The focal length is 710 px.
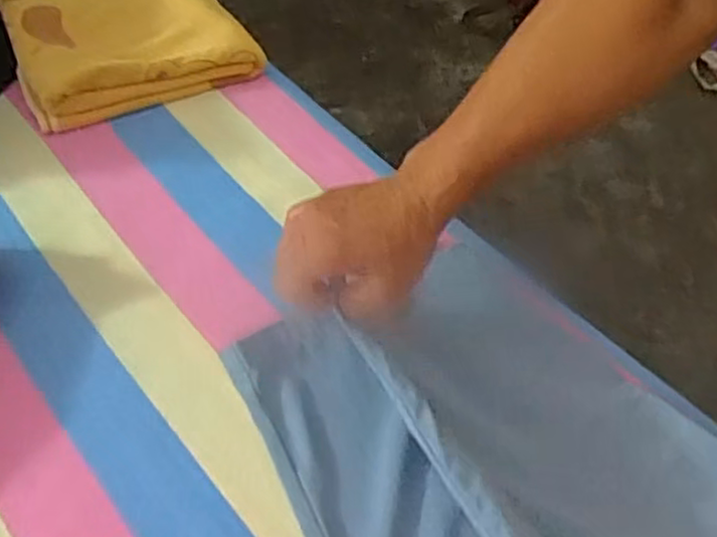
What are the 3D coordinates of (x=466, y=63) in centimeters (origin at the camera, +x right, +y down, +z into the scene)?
(23.5, -44.7, 153.9)

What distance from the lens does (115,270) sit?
0.569 meters

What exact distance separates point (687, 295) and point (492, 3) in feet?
2.881

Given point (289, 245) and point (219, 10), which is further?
point (219, 10)

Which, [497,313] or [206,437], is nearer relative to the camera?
[206,437]

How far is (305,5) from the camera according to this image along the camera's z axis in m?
1.600

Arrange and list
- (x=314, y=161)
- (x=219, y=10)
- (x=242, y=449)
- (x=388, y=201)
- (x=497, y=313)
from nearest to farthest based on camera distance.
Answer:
(x=388, y=201)
(x=242, y=449)
(x=497, y=313)
(x=314, y=161)
(x=219, y=10)

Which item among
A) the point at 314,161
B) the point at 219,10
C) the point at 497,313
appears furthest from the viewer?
the point at 219,10

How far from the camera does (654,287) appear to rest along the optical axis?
1210mm

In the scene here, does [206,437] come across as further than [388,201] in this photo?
Yes

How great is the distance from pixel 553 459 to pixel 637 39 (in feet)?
0.877

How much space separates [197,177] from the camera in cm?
61.9

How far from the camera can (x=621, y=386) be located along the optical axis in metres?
0.498

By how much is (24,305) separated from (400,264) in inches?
12.25

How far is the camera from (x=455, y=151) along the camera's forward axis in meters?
0.404

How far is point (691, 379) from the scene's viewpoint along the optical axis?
109.3 centimetres

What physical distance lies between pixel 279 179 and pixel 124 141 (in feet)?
0.470

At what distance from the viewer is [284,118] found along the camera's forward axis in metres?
0.679

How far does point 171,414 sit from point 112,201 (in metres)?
0.204

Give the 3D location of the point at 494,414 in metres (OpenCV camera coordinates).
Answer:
(0.094, 0.101, 0.494)

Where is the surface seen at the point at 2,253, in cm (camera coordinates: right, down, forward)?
(-28.2, -1.2, 57.8)

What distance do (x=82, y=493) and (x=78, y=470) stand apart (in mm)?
16

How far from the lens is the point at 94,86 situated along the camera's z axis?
647 mm
